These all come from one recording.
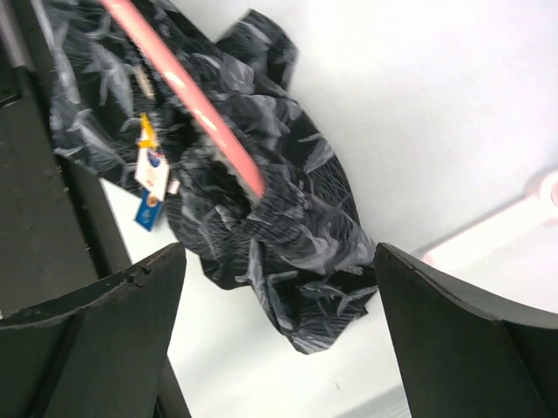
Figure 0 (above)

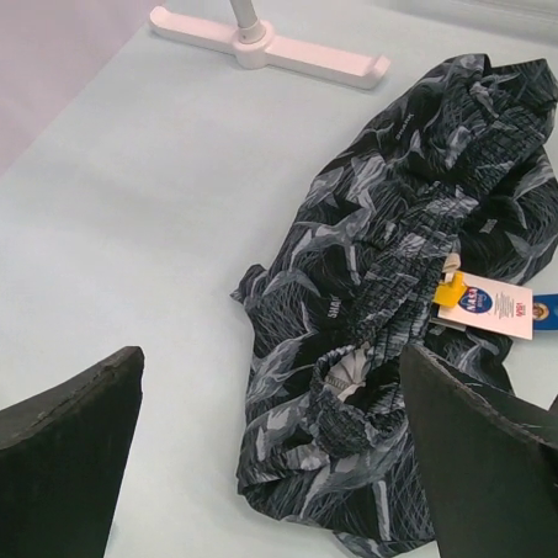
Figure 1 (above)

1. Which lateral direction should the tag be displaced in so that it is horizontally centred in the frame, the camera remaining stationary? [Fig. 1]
left
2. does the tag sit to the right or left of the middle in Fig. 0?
left
